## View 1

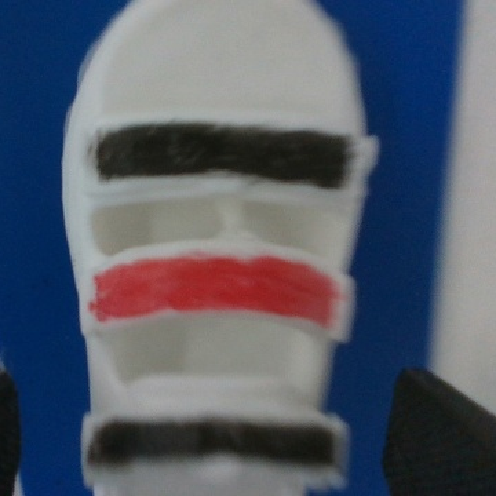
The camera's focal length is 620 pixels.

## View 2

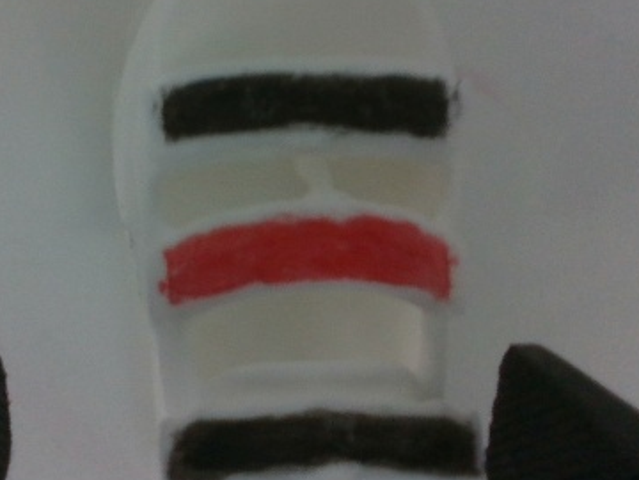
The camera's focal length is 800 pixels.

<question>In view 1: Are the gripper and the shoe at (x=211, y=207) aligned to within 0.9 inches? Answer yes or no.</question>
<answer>No</answer>
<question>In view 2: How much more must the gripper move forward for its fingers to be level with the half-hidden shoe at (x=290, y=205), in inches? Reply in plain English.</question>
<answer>Roughly 0.6 inches.</answer>
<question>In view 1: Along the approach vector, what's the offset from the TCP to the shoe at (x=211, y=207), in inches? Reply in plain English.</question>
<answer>Approximately 0.4 inches.</answer>
